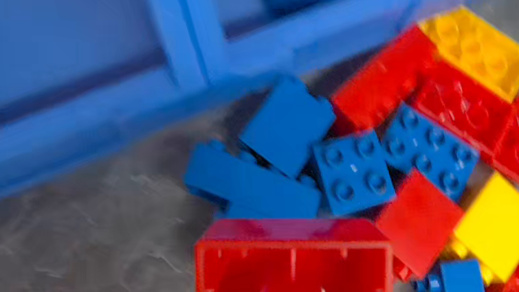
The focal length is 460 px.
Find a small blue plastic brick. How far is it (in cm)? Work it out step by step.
Location: (421, 144)
Edge pixels: (388, 128), (469, 177)
Apparent size = √((469 - 388)² + (177 - 128)²) = 95 px
Real size ≈ 4.9 cm
Depth = focal length · real size / apparent size = 460 · 4.9 / 95 = 23.7 cm
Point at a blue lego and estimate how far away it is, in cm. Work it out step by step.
Location: (293, 119)
Edge pixels: (265, 160), (311, 95)
Apparent size = √((311 - 265)² + (160 - 95)²) = 80 px
Real size ≈ 3.9 cm
Depth = focal length · real size / apparent size = 460 · 3.9 / 80 = 22.4 cm
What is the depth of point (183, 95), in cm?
20.3
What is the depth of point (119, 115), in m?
0.196
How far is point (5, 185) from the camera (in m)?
0.206
